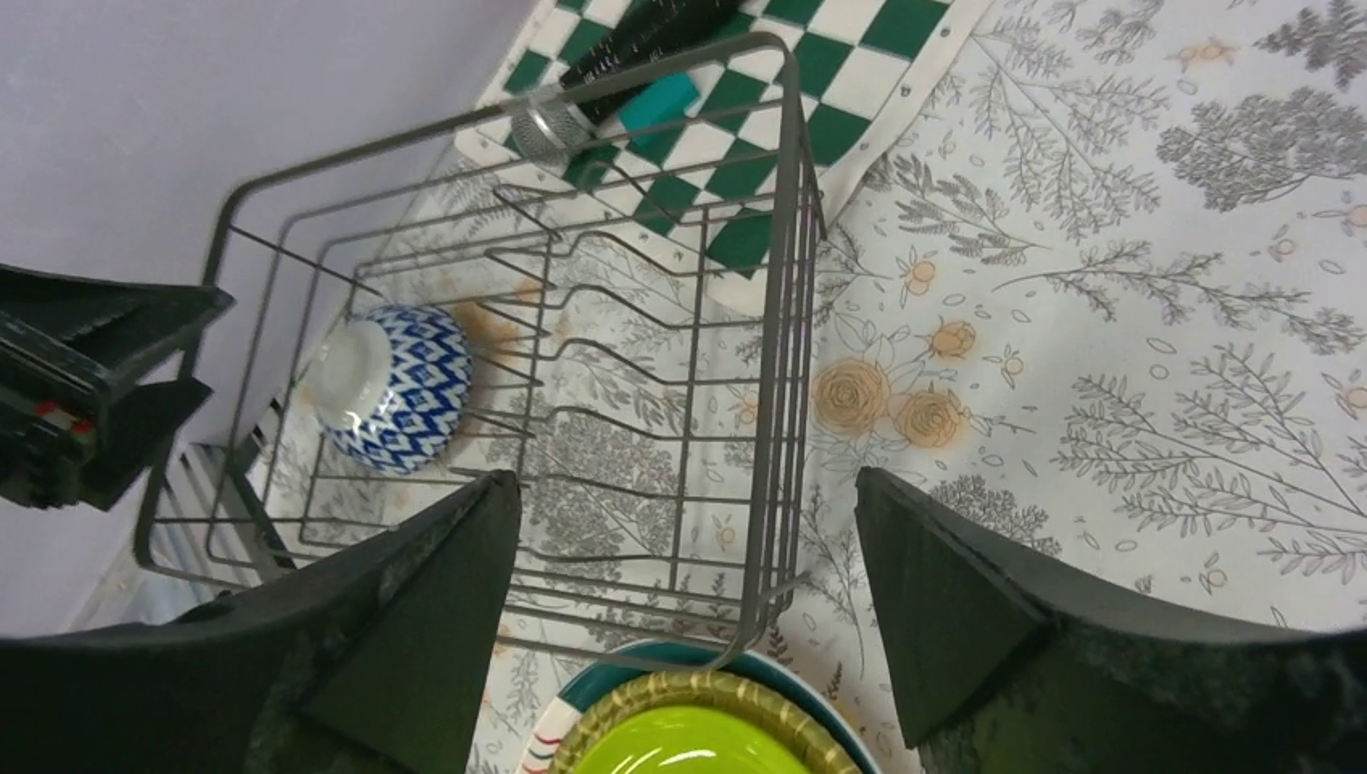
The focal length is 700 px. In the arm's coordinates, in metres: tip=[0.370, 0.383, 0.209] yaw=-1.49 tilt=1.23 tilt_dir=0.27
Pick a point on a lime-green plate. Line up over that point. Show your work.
Lime-green plate: pixel (681, 740)
Going straight down, the gripper lands at: (898, 550)
Offset right in the image ≈ -0.088 m
Offset up in the image ≈ -0.079 m
Image right, in the arm's axes = (cos(yaw), sin(yaw)) = (cos(-1.49), sin(-1.49)) = (0.081, -0.997)
Image up, in the arm's axes = (-sin(yaw), cos(yaw)) = (0.997, 0.081)
Move = offset right × image right + offset up × image up = -0.088 × (0.081, -0.997) + (-0.079) × (0.997, 0.081) = (-0.086, 0.081) m
Goal = tip + move = (0.370, 0.383) + (-0.086, 0.081) = (0.284, 0.464) m
Distance to move = √((-0.086)² + 0.081²) = 0.118 m
Lined up before moving (within 0.02 m)? 0.118 ≥ 0.02, so no
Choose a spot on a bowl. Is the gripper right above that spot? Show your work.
Bowl: pixel (386, 382)
Going straight down, the gripper lands at: (898, 550)
Offset right in the image ≈ -0.271 m
Offset up in the image ≈ 0.103 m
Image right, in the arm's axes = (cos(yaw), sin(yaw)) = (cos(-1.49), sin(-1.49)) = (0.081, -0.997)
Image up, in the arm's axes = (-sin(yaw), cos(yaw)) = (0.997, 0.081)
Move = offset right × image right + offset up × image up = -0.271 × (0.081, -0.997) + 0.103 × (0.997, 0.081) = (0.081, 0.279) m
Goal = tip + move = (0.370, 0.383) + (0.081, 0.279) = (0.451, 0.662) m
Distance to move = √(0.081² + 0.279²) = 0.291 m
Lined up (within 0.02 m)? 0.291 ≥ 0.02, so no
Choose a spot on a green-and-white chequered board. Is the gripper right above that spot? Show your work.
Green-and-white chequered board: pixel (876, 47)
Going straight down, the gripper lands at: (898, 550)
Offset right in the image ≈ 0.015 m, ignoring height (the point only appears left of the landing spot because of the viewpoint)
Offset up in the image ≈ 0.272 m
Image right, in the arm's axes = (cos(yaw), sin(yaw)) = (cos(-1.49), sin(-1.49)) = (0.081, -0.997)
Image up, in the arm's axes = (-sin(yaw), cos(yaw)) = (0.997, 0.081)
Move = offset right × image right + offset up × image up = 0.015 × (0.081, -0.997) + 0.272 × (0.997, 0.081) = (0.272, 0.007) m
Goal = tip + move = (0.370, 0.383) + (0.272, 0.007) = (0.642, 0.390) m
Distance to move = √(0.272² + 0.007²) = 0.272 m
Lined up (within 0.02 m)? 0.272 ≥ 0.02, so no
